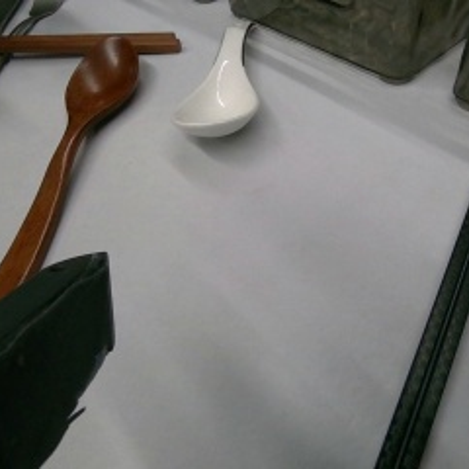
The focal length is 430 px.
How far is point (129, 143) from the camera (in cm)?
22.3
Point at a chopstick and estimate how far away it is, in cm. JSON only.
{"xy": [411, 425], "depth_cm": 12.3}
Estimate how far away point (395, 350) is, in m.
0.14
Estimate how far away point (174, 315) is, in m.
0.16
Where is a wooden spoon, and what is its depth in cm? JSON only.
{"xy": [106, 75], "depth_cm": 23.6}
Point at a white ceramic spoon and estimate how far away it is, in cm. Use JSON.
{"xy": [229, 108], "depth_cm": 21.1}
